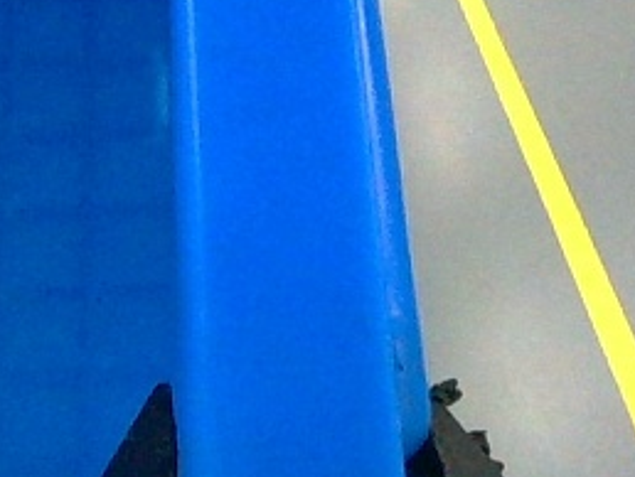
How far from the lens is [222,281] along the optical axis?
0.073 m

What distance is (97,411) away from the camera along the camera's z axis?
0.231 meters

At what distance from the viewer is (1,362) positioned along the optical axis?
226mm

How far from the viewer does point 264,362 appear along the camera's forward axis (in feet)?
0.237

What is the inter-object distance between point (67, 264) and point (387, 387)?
177 mm

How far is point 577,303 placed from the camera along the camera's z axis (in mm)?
1621

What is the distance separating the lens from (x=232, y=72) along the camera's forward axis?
78mm

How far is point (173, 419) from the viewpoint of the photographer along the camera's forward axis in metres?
0.085

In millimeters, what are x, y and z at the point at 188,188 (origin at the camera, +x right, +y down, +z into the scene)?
(-10, -4, 76)

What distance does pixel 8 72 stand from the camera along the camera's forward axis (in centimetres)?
24.9

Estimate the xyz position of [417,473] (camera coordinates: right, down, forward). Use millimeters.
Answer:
(8, 19, 84)

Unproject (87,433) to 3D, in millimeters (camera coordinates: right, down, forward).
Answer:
(-54, 46, 227)

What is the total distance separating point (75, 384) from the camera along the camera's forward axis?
0.229 metres
